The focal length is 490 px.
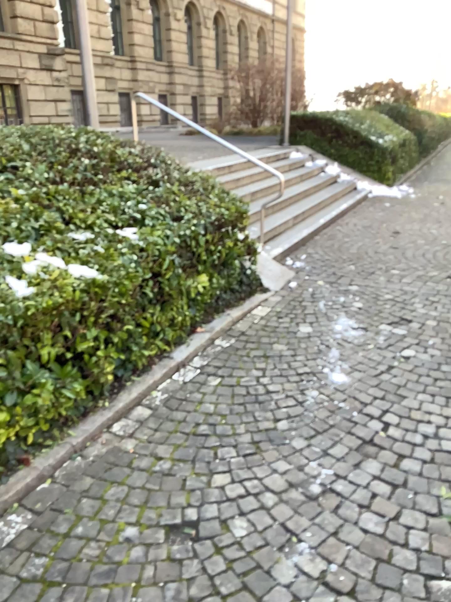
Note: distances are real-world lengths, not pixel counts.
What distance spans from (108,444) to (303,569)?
1198 millimetres

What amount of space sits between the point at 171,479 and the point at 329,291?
9.59 feet

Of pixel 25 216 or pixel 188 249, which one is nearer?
pixel 25 216

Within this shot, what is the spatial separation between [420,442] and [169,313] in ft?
5.85

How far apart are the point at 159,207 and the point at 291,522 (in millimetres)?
2548

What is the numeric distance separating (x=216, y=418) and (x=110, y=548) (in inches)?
39.3

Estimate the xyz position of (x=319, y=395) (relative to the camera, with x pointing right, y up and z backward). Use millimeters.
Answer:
(586, -621, -3053)

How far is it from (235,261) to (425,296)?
6.06 feet

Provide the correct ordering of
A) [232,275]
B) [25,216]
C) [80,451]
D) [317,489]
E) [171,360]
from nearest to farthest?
[317,489] < [80,451] < [25,216] < [171,360] < [232,275]

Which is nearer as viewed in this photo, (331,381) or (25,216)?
(25,216)

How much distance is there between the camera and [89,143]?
4.41m

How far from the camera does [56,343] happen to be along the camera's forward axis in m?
2.54

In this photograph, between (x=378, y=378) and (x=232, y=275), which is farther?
(x=232, y=275)

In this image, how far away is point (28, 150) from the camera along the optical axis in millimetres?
3727

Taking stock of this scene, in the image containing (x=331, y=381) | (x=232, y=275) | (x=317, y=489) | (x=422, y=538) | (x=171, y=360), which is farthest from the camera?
(x=232, y=275)

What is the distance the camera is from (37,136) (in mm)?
4086

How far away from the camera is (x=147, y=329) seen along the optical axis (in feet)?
10.7

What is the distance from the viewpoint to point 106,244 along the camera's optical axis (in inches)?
122

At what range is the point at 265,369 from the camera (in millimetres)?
3385

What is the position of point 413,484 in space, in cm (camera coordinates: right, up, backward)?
(88, -88, -229)

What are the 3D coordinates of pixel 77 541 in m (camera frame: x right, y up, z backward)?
(-0.60, -1.00, -2.00)

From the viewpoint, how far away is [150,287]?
3275mm

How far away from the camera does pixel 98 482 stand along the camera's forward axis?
2.34 metres
